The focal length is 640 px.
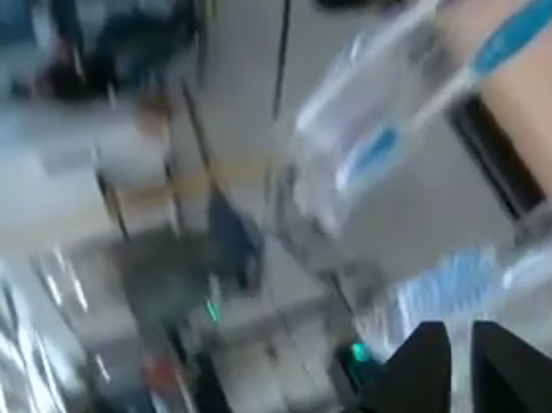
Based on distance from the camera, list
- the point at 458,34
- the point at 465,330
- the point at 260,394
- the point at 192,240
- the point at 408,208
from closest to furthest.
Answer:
1. the point at 465,330
2. the point at 458,34
3. the point at 408,208
4. the point at 260,394
5. the point at 192,240

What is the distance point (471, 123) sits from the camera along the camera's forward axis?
0.397 meters

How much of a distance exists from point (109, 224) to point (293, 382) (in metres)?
1.419

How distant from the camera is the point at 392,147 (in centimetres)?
22.0

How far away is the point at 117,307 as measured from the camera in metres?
3.599

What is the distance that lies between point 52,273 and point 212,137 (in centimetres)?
125.6

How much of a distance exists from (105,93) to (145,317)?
140.3cm

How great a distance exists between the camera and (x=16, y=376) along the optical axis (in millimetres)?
3372

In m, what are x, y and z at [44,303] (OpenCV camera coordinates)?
(-1.180, 0.510, 3.581)

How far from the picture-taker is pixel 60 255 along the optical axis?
373.1 centimetres

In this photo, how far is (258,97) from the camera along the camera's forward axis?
3881mm

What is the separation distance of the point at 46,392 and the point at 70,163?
1342 mm

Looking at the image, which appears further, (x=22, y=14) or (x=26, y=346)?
(x=22, y=14)

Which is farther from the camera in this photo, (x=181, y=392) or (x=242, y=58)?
(x=242, y=58)

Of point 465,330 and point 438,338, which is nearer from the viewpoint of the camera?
point 438,338

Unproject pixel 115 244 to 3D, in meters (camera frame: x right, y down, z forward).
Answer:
(-0.870, 0.214, 3.788)

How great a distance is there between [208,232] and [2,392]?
1291mm

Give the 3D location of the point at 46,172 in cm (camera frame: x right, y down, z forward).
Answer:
(-128.1, -18.7, 395.9)

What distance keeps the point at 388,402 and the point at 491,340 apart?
0.086 feet

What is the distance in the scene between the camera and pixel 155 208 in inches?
155.46

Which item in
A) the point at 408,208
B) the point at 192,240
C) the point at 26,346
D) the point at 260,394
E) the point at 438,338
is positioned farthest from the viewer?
the point at 192,240

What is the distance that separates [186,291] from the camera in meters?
3.641

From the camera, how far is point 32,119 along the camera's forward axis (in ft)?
13.294
